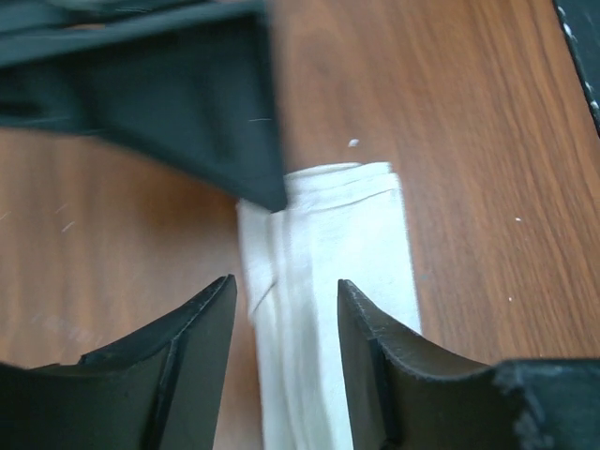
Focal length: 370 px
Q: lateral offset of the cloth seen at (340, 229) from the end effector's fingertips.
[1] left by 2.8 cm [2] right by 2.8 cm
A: [2]
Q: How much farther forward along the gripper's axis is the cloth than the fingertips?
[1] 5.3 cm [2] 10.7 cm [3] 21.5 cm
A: [1]
